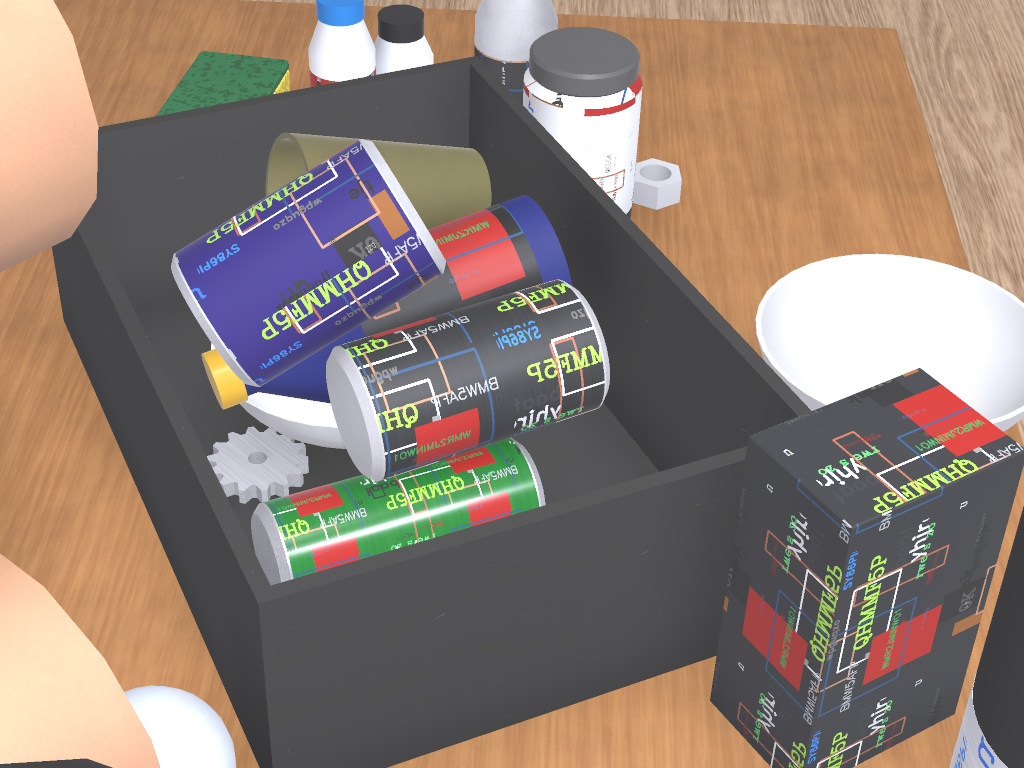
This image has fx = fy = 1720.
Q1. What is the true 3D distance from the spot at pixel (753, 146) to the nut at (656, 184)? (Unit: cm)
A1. ~11.1 cm

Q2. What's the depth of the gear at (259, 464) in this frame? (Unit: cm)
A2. ~88.3 cm

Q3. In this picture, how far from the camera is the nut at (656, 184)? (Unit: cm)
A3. ~110.2 cm

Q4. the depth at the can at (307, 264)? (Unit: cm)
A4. ~77.1 cm

